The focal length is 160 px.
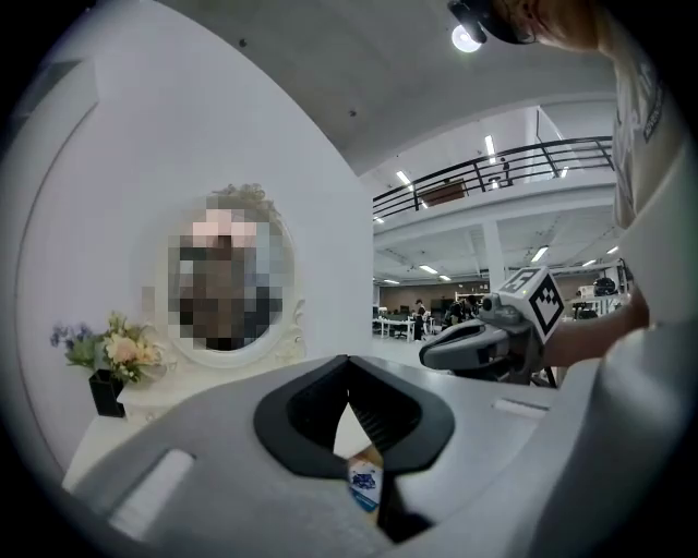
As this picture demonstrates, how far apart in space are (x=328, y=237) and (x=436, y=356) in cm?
88.4

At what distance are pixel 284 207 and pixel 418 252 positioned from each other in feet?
14.154

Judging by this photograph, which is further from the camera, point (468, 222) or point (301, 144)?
point (468, 222)

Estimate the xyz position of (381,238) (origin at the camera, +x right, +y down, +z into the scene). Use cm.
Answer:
(77.6, -87.9, 383.4)

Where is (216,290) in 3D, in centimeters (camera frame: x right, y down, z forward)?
(-50.9, 6.1, 53.3)

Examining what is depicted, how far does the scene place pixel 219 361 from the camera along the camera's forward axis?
0.474m

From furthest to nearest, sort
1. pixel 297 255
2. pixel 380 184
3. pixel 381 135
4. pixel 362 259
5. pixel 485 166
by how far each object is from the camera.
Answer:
pixel 380 184, pixel 381 135, pixel 485 166, pixel 362 259, pixel 297 255

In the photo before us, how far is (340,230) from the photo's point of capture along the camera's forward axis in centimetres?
105.1

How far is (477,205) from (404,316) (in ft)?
14.195

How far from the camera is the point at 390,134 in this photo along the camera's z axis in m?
3.449

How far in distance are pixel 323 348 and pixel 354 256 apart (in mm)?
634

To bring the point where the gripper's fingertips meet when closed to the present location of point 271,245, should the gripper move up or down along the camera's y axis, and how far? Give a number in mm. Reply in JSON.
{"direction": "up", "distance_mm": 188}

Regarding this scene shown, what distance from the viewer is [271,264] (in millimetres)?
708

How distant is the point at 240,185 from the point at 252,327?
1.979ft

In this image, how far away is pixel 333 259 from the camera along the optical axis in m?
0.971

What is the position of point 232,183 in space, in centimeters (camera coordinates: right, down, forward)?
(-48.6, -38.4, 55.4)

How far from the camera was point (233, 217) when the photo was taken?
596mm

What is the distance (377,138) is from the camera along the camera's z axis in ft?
12.086

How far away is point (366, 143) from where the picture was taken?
12.775ft

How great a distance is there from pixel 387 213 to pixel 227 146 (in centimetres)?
385.4

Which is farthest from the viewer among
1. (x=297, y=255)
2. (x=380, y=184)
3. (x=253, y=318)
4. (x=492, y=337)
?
(x=380, y=184)

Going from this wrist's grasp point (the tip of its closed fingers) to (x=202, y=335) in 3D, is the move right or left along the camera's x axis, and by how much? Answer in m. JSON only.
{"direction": "left", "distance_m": 0.545}

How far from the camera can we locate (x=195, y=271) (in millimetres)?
480

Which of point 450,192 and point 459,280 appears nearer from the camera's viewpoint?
point 450,192

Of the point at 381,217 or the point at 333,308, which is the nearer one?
the point at 333,308

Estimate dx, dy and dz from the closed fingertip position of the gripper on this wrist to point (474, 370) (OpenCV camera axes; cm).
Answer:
(14.3, 6.1, 4.2)

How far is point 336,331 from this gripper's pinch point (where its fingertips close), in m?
0.868
